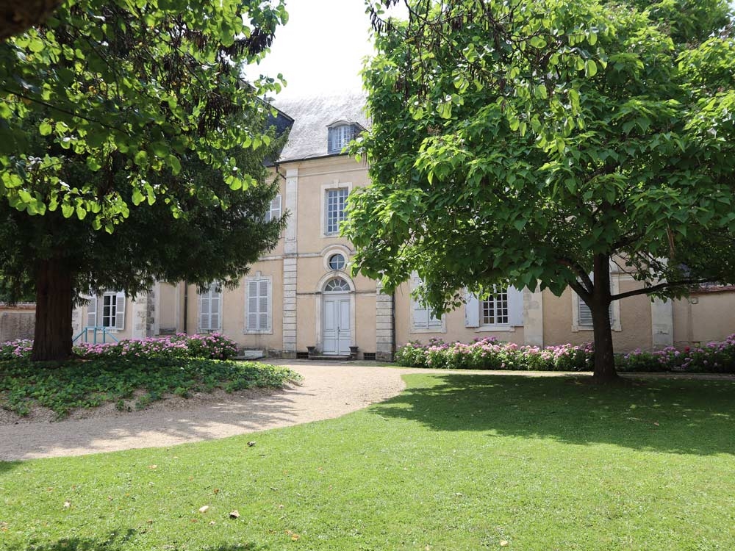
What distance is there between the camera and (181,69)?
4.32 metres

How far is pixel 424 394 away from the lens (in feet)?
31.5

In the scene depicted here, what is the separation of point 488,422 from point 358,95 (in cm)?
1763

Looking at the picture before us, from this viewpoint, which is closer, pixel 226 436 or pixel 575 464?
pixel 575 464

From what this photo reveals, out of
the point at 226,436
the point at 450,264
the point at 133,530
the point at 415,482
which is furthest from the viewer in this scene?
the point at 450,264

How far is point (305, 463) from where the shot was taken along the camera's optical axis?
188 inches

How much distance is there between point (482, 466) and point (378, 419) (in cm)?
273

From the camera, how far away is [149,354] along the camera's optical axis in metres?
13.6

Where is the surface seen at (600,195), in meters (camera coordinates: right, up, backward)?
(2.74, 0.95, -6.64)

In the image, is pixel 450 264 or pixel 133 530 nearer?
pixel 133 530

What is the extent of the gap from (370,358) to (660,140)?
12805mm

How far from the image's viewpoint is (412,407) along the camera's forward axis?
822 centimetres

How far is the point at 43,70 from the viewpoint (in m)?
3.00

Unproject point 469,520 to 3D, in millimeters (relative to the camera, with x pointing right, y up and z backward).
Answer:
(619, -1491, -3434)

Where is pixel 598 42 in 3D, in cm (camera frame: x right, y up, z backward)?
(308, 310, -753)

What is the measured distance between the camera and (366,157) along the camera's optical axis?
1035cm

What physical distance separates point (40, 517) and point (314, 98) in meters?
21.6

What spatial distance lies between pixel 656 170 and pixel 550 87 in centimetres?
474

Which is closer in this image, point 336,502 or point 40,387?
point 336,502

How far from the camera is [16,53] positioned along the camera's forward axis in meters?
2.75

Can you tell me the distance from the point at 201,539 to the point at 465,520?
1563mm

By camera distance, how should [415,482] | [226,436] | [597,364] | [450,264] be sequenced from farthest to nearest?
[597,364] → [450,264] → [226,436] → [415,482]

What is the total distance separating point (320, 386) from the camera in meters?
11.0
